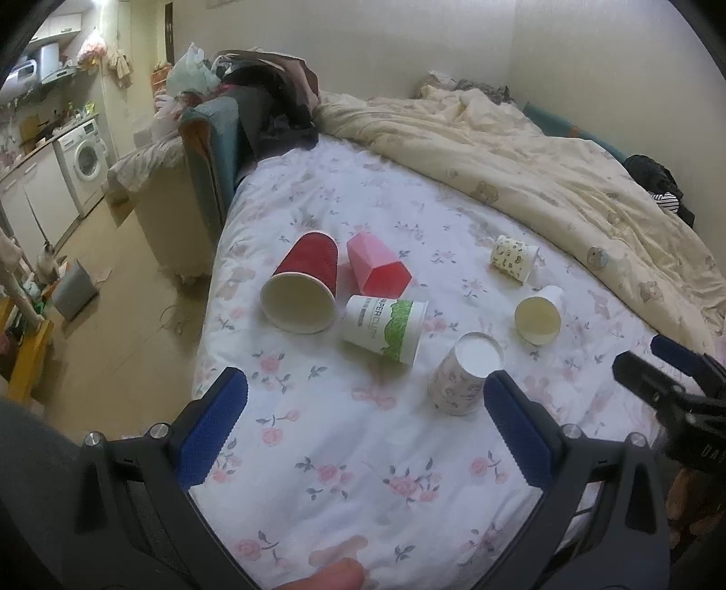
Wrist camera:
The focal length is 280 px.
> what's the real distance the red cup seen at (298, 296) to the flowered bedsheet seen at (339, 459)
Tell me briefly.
It comes to 17.1 centimeters.
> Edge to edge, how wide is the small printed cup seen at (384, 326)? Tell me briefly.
Probably around 7.8 centimeters.
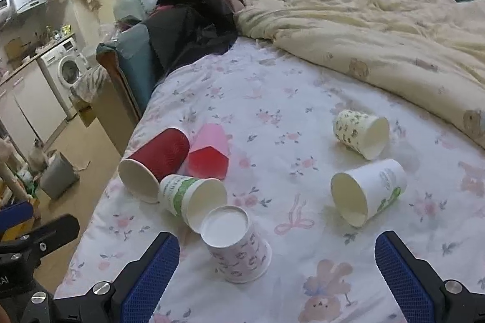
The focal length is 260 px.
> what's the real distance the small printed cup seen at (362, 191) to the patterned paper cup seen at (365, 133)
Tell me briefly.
It comes to 11.7 centimeters.
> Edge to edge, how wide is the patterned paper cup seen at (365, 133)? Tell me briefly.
Probably around 5.8 centimeters.
